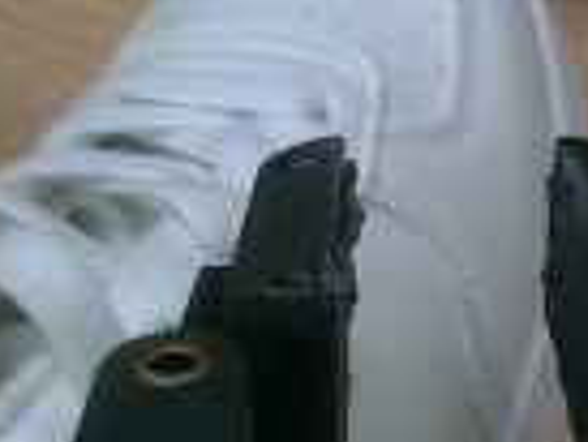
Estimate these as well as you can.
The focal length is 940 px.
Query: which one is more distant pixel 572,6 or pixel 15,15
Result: pixel 15,15
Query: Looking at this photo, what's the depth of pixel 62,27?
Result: 29.7cm
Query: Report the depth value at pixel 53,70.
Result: 28.8cm
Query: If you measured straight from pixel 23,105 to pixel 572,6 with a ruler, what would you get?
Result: 16.2cm
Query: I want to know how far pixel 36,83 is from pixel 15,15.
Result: 3.5cm
